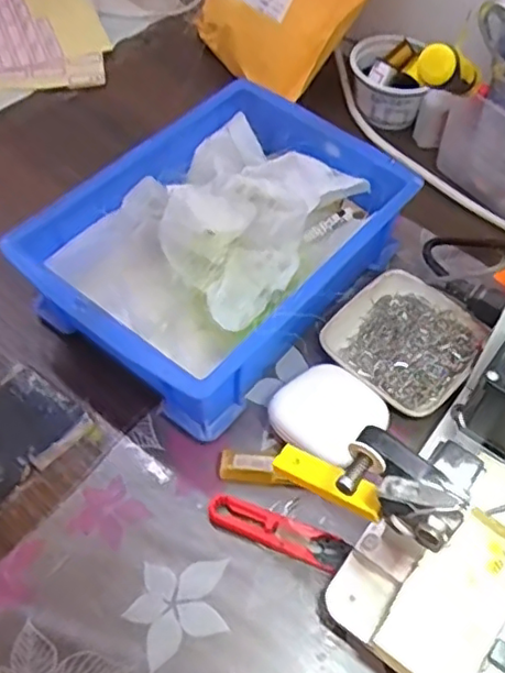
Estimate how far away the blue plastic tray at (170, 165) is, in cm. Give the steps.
Edge pixels: (313, 112), (98, 348)
Real size ≈ 23.0 cm
Size in the image = √((313 − 98)² + (348 − 112)²) = 319 px
Focal length ≈ 670 px
Depth = focal length × real size / size in the image = 670 × 23.0 / 319 = 48.3 cm
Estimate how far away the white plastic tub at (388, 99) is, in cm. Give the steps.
Edge pixels: (390, 34), (390, 131)
Real size ≈ 9.0 cm
Size in the image = 131 − 34 = 97 px
Depth = focal length × real size / size in the image = 670 × 9.0 / 97 = 62.2 cm
